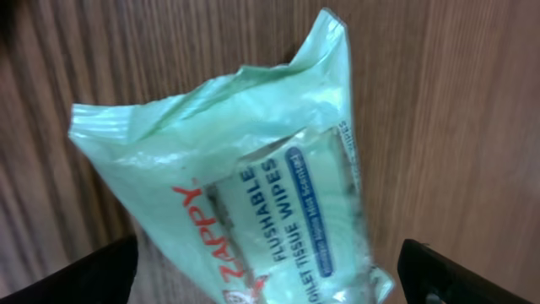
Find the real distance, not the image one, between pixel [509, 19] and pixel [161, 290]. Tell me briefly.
Just about 21.4 cm.

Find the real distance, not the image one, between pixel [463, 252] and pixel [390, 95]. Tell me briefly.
Just about 15.1 cm.

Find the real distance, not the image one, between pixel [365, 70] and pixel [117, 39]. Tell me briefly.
Just about 9.3 cm.

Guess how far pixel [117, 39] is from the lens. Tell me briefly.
Looks like 7.9 cm.

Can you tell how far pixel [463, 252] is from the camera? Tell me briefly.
Maybe 19.8 cm.

